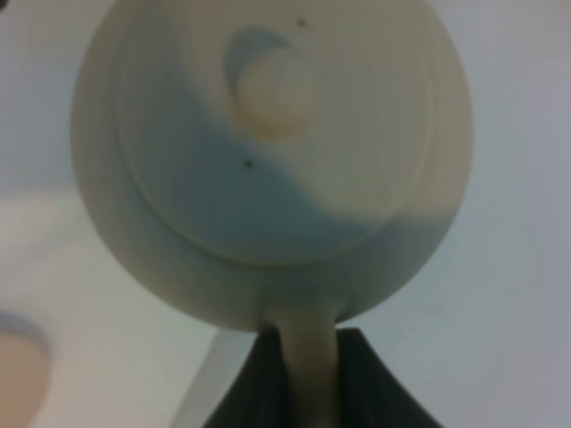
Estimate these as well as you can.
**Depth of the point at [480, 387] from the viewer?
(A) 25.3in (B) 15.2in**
B

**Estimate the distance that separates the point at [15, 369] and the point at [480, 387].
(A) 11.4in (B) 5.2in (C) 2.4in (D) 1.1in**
A

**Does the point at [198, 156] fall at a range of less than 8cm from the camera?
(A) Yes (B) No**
B

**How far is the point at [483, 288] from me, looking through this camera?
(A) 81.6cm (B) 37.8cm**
B

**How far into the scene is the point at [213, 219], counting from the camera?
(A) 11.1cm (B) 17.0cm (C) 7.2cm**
B

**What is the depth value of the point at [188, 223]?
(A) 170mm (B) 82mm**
A

